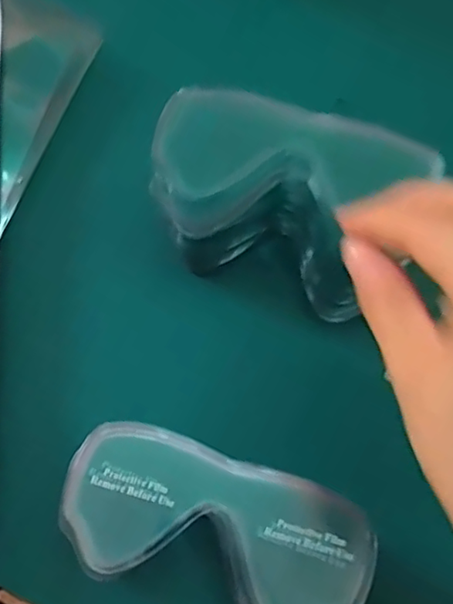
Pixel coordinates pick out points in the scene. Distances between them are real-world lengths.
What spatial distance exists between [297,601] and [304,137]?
219 mm

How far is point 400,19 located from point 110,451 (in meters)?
0.407

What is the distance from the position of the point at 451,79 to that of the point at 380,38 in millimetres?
63

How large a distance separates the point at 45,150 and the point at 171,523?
24.5 centimetres

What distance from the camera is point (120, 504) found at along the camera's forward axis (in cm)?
26.1

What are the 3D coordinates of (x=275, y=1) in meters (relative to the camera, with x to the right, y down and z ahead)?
(0.034, -0.228, 0.481)

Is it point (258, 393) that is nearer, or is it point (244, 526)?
point (244, 526)

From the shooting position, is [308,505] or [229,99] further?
[229,99]

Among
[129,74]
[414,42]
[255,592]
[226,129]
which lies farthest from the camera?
[414,42]

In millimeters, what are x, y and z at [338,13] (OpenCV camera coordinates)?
(83, -221, 491)

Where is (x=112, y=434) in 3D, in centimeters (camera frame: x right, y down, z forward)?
(-5.5, 6.4, 27.4)

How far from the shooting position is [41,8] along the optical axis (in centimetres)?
41.2

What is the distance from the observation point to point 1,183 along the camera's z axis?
14.15 inches

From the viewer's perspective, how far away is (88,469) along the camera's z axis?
267 millimetres

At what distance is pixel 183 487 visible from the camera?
0.875ft

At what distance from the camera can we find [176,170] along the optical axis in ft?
0.955

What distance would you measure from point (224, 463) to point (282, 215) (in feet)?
0.505

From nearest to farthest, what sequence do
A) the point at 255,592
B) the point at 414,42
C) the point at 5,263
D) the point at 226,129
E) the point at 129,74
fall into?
the point at 255,592 < the point at 226,129 < the point at 5,263 < the point at 129,74 < the point at 414,42

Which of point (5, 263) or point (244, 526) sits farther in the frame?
point (5, 263)

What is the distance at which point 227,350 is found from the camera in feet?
1.170

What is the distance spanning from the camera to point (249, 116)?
1.000 ft

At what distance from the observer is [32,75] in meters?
0.388

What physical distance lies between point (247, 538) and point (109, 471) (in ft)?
0.230
